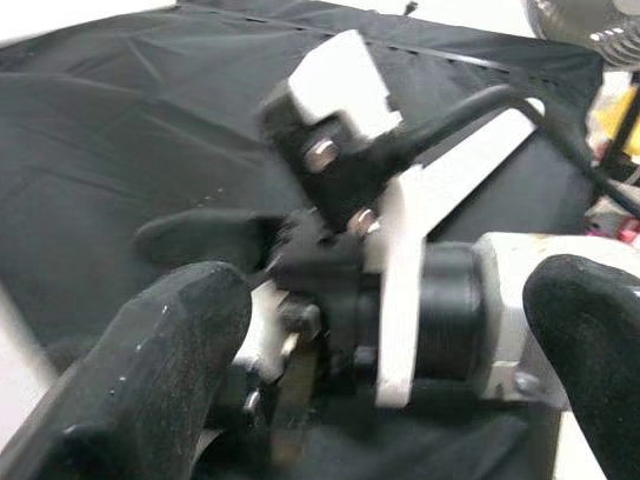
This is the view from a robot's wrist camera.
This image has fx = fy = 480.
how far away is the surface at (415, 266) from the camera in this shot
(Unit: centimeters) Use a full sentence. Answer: The surface at (415, 266) is at a depth of 14.0 cm.
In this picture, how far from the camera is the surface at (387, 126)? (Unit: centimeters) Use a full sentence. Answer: The image puts the surface at (387, 126) at a depth of 12.9 cm.
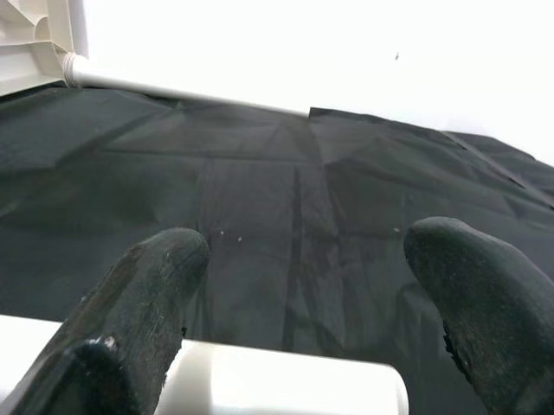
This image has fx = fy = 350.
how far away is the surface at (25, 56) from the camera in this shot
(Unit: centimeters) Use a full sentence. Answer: The surface at (25, 56) is at a depth of 45.9 cm.
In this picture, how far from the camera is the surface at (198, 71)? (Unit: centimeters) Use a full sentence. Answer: The image puts the surface at (198, 71) at a depth of 57.3 cm.
